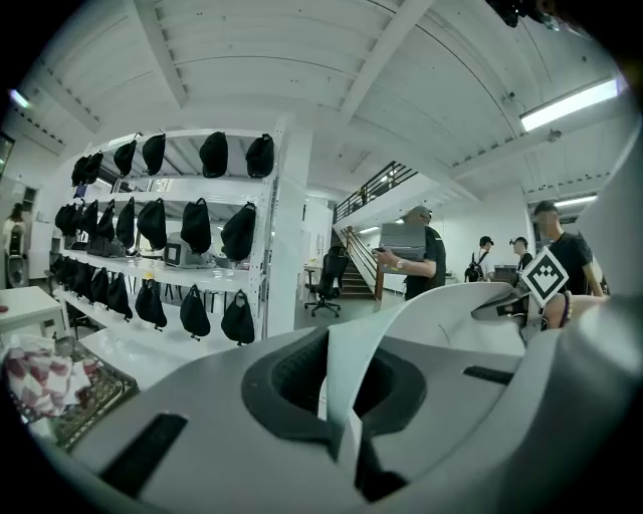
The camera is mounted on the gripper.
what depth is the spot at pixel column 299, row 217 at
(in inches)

48.1 in

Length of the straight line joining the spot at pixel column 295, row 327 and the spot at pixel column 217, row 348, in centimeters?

122.6 cm

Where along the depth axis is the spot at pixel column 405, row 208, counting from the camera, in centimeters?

370.2 cm

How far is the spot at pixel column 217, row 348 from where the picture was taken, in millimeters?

653 mm

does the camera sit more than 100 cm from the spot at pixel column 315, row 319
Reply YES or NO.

YES

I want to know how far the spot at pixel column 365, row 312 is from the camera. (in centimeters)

261.2 cm

